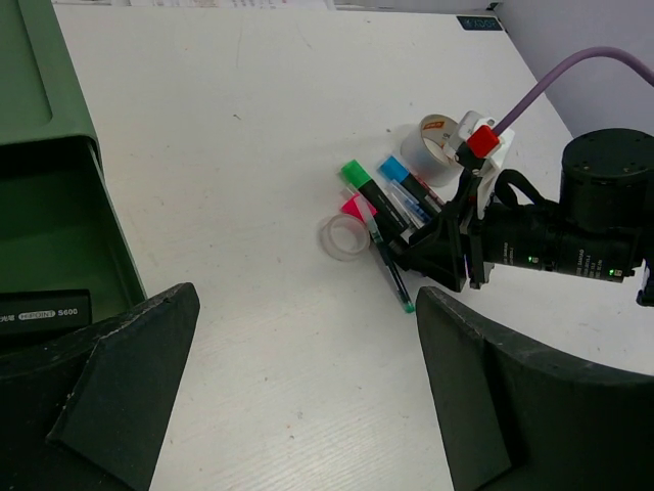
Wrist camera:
Looking through the camera, the point at (x=81, y=278) is about 207 mm away.
When the point at (x=355, y=242) and the point at (x=220, y=262) are compared by distance to the camera, the closer is the point at (x=220, y=262).
Between the point at (x=491, y=312) and the point at (x=440, y=39), the distance is 466 mm.
As the crow flies, the point at (x=47, y=141) to the point at (x=355, y=242) is 332 mm.
In camera coordinates, the point at (x=293, y=165) has a depth of 466 mm.
As for the point at (x=491, y=312) and the point at (x=440, y=39), the farther away is the point at (x=440, y=39).
